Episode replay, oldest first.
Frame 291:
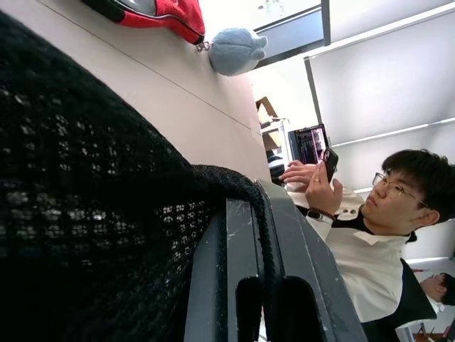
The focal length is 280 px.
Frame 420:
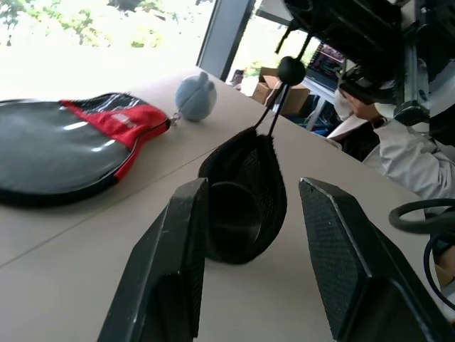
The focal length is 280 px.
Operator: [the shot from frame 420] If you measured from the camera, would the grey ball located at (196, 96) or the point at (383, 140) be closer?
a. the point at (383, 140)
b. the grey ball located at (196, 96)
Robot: b
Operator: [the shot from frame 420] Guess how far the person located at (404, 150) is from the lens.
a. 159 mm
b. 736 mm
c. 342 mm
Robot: b
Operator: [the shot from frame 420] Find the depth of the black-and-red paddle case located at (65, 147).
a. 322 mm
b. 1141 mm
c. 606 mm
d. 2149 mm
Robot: a
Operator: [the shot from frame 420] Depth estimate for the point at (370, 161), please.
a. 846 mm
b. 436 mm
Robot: a
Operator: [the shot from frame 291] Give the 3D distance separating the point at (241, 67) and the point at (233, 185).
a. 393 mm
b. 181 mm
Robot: a
